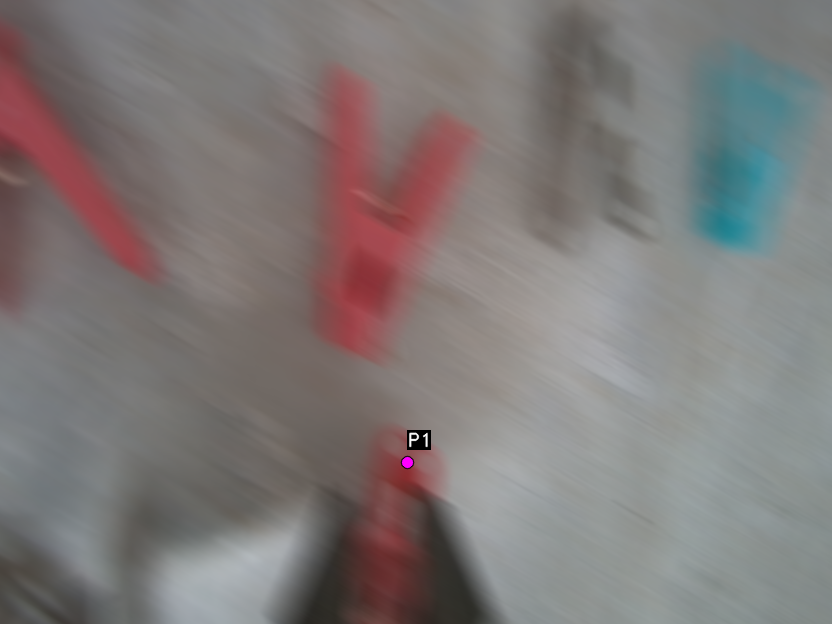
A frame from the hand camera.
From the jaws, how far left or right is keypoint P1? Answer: Right by 5mm.
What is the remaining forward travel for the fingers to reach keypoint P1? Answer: 14mm.
